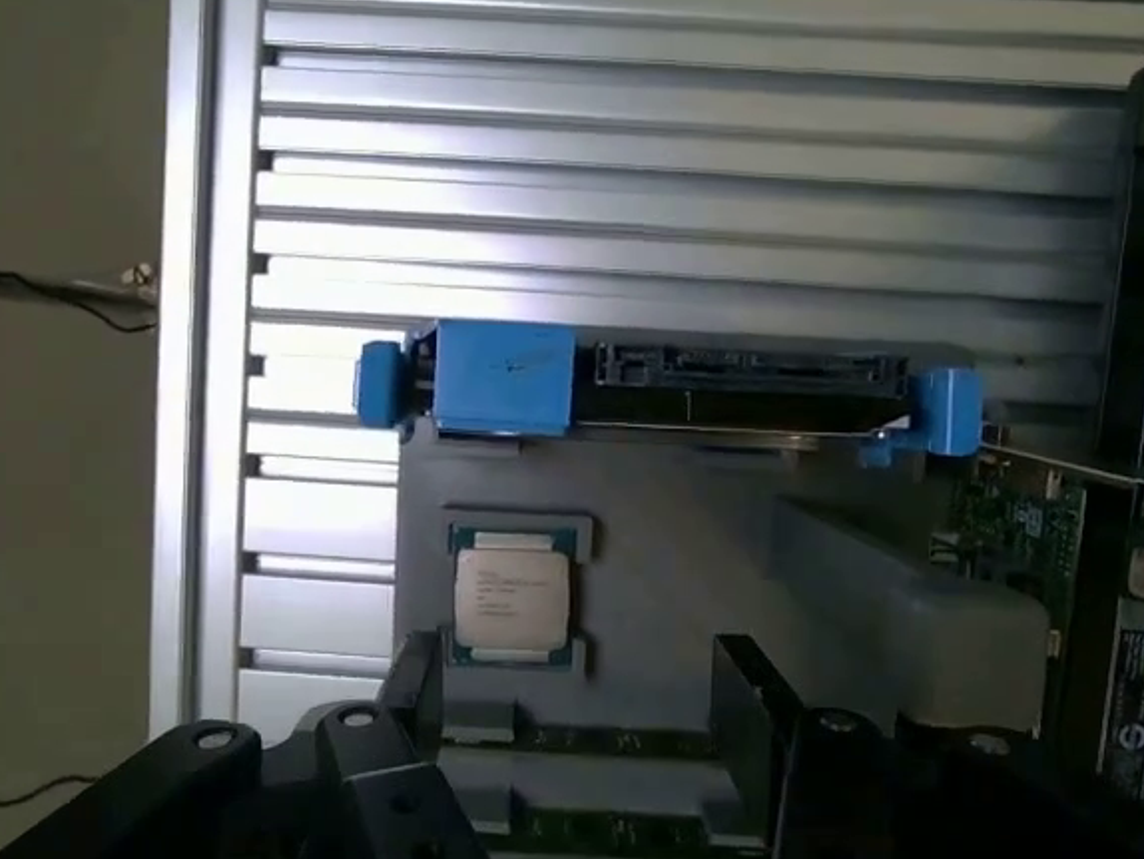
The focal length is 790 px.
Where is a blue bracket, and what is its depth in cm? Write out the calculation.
Pixel: (943, 391)
Edge pixels: (914, 375), (923, 448)
Apparent span = √((923 − 914)² + (448 − 375)²) = 74 px
Physical span ≈ 1.4 cm
Depth = focal length × physical span ÷ apparent span = 790 × 1.4 ÷ 74 = 14.9 cm
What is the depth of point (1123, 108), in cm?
29.1
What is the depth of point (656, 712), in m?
0.305
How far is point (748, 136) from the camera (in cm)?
29.7
